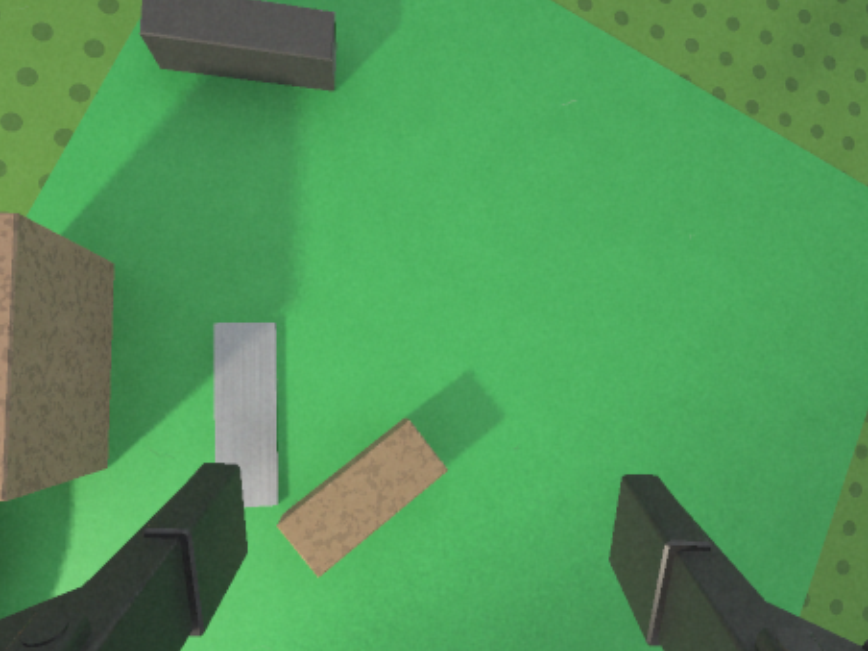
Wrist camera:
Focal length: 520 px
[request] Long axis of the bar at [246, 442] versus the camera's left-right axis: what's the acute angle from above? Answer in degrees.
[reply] 88
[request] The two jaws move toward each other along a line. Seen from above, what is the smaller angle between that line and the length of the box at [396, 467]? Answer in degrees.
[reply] 40
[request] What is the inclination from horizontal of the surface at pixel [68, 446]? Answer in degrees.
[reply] 90
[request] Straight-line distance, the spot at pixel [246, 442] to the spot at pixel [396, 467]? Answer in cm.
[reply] 7.1
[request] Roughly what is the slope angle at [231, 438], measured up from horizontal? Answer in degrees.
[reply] 0
